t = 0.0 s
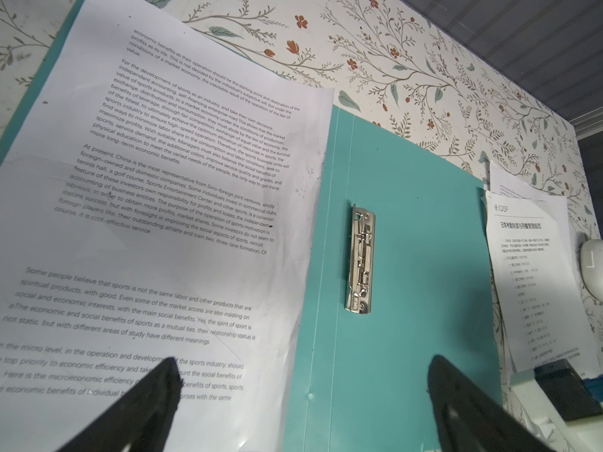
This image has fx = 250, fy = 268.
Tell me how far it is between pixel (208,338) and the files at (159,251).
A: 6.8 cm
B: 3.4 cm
A
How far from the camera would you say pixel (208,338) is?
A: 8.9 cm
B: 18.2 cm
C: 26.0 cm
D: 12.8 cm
B
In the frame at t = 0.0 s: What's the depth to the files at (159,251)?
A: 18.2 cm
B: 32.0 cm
A
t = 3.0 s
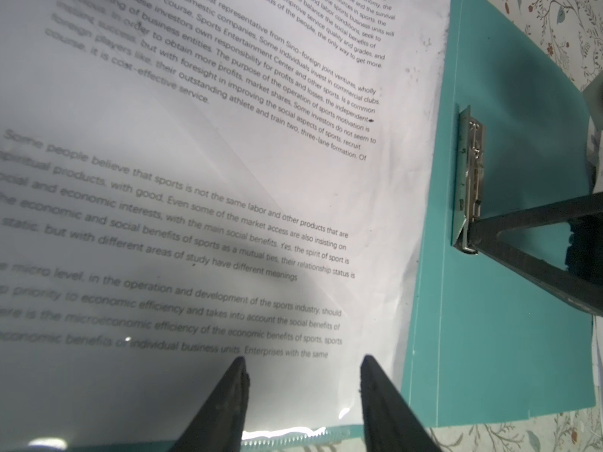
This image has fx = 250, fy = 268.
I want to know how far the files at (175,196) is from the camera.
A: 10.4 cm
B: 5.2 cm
A
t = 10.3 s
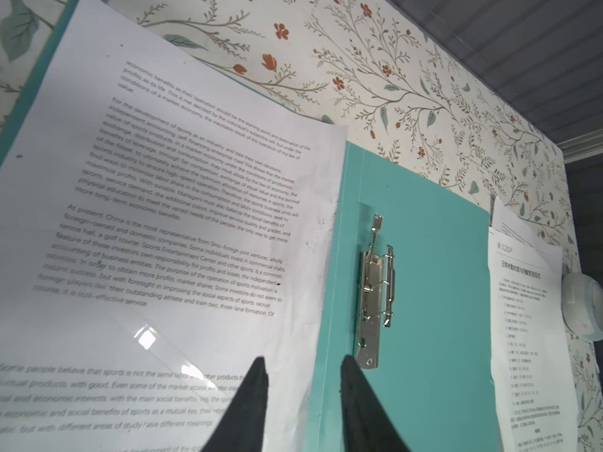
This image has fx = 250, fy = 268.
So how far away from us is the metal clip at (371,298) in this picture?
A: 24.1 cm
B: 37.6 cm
A
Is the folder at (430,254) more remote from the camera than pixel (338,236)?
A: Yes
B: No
A
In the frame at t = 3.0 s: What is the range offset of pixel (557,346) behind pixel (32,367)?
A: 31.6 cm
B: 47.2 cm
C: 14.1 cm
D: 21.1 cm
C
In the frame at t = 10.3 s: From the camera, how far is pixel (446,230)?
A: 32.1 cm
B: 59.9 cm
A
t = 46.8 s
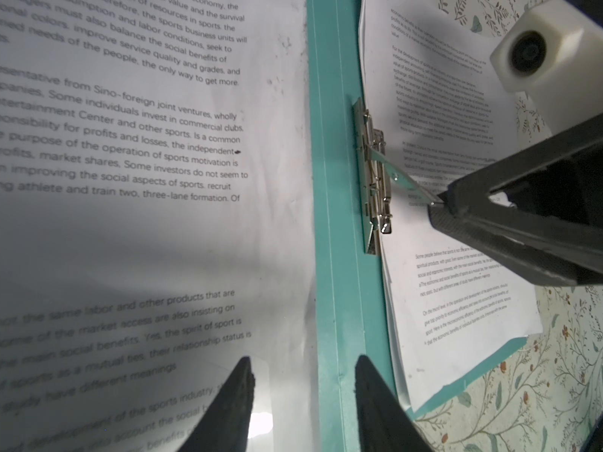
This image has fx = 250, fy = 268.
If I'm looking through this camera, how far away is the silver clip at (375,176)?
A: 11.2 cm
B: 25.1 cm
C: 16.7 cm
C
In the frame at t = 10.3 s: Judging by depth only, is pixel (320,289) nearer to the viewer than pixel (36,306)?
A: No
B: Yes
A
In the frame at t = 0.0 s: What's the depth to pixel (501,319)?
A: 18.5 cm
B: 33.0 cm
B
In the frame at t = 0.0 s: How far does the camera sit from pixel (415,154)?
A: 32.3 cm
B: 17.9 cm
A
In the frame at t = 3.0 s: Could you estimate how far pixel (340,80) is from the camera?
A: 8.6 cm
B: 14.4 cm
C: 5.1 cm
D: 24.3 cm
B
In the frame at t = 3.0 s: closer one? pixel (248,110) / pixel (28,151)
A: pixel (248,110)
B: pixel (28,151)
B
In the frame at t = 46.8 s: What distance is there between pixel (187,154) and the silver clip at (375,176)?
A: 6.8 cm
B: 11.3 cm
B
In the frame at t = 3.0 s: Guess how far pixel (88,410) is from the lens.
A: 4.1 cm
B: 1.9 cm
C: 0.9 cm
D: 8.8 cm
D
